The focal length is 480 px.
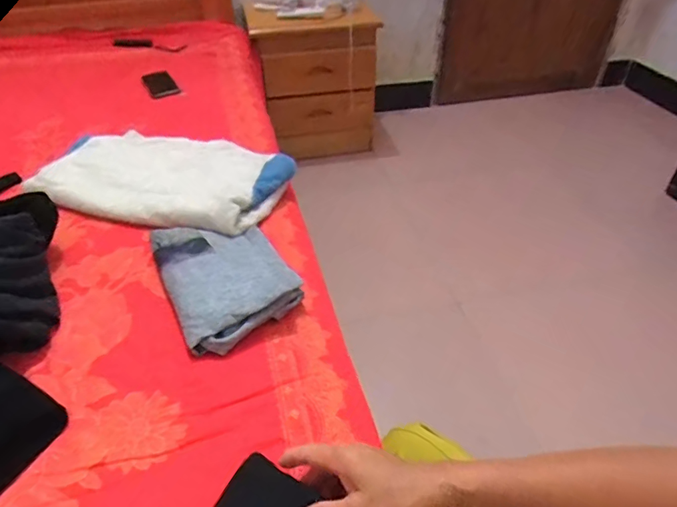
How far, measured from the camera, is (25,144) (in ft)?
3.535

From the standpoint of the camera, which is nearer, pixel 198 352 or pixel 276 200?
pixel 198 352

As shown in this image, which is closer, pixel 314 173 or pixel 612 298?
pixel 612 298

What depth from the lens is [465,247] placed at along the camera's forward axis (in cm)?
171.3

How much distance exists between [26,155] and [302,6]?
1.164m

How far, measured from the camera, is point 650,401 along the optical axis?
157.7 centimetres

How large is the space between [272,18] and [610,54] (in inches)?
62.59

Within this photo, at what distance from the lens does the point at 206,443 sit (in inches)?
19.99

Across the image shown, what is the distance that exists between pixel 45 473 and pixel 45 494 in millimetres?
24

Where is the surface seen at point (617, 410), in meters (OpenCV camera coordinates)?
(0.942, 0.531, 1.613)

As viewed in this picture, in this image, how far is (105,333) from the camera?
62.9cm

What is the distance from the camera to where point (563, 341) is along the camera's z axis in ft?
5.171

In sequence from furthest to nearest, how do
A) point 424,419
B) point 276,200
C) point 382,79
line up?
point 382,79 → point 424,419 → point 276,200

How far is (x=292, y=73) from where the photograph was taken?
161.8 centimetres

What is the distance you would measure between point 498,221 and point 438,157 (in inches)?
14.16

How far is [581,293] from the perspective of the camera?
148.3 cm

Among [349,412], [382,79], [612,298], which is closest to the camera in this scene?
[349,412]

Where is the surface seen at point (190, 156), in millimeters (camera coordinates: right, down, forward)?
(-296, -194, 954)

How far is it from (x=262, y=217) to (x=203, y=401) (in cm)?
34.5

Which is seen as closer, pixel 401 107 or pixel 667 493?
pixel 667 493

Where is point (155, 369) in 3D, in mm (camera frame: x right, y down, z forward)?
(-221, 141, 579)

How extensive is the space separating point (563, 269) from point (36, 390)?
4.539ft

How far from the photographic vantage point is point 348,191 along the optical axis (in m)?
1.843
